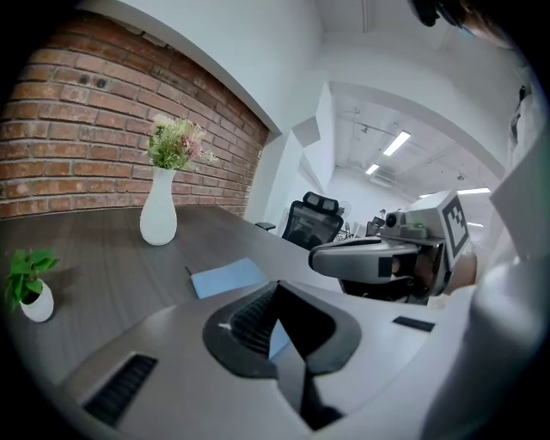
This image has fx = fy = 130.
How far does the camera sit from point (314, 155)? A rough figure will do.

Approx. 2.0 m

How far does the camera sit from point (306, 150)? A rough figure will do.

Approx. 1.5 m

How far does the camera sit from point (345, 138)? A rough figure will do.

Approx. 3.4 m

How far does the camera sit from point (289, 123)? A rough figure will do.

Approx. 0.9 m

